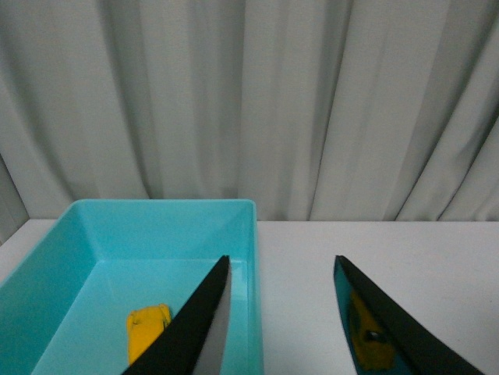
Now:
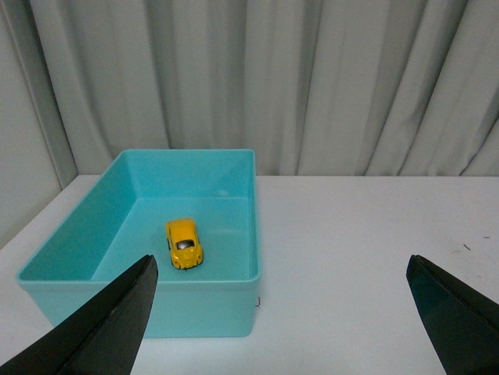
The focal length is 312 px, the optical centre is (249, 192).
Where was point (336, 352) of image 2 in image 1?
[335, 356]
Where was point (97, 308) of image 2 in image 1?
on the gripper
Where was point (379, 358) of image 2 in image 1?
hidden
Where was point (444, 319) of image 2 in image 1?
on the gripper
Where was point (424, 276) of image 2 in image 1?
on the gripper
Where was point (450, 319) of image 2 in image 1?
on the gripper
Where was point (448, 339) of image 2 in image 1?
on the gripper
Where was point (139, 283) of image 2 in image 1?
on the gripper
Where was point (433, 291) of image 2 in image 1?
on the gripper
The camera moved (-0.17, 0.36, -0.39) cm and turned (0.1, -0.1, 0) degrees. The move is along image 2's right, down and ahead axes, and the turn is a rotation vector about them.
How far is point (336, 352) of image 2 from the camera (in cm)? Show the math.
Same point in image 1: (335, 356)
Lens distortion: small
With the camera's turn undone = (335, 356) rotated by (-0.1, 0.1, 0) degrees = (336, 357)
Disparity in y = 357 - 352 = 5 px, too small to triangulate
Depth by eye ≈ 34.1 cm
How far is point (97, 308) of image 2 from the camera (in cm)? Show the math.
Same point in image 1: it moves with the camera, so can't triangulate
Depth by eye ≈ 7.4 cm
